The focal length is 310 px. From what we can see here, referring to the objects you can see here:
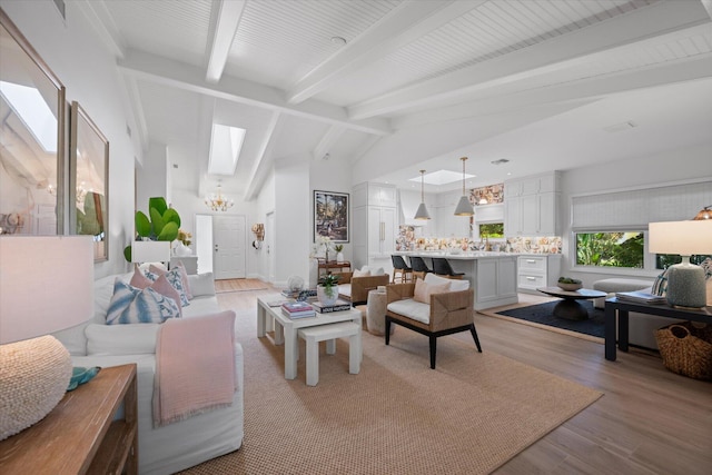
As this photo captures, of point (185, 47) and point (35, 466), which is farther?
point (185, 47)

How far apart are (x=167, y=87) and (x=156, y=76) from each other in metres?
0.82

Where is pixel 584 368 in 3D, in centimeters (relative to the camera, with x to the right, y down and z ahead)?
(202, 116, 276)

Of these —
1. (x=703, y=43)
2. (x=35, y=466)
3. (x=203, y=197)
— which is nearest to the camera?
(x=35, y=466)

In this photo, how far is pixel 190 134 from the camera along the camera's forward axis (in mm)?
5742

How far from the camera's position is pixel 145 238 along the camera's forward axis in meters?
4.29

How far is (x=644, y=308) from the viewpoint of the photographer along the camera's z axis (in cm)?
270

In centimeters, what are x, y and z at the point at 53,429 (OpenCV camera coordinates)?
(-90, 57, 93)

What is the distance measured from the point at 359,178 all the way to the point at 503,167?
10.7 feet

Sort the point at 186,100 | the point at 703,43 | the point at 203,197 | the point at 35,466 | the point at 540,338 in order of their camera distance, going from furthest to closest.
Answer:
the point at 203,197 > the point at 186,100 > the point at 540,338 > the point at 703,43 > the point at 35,466

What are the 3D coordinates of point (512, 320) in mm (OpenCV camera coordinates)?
(2175, 1161, 4344)

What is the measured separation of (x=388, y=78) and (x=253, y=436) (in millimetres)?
4247

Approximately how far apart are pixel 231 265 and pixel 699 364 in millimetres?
9460

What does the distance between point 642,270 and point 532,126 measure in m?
3.64

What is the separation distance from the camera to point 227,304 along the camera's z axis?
224 inches

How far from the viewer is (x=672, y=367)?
104 inches

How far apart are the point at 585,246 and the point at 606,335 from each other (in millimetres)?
4088

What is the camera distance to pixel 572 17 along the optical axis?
274 cm

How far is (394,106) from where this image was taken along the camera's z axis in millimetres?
4637

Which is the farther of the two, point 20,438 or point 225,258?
point 225,258

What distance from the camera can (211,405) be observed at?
1583mm

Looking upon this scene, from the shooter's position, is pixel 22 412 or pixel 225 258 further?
pixel 225 258

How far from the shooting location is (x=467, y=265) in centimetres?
518
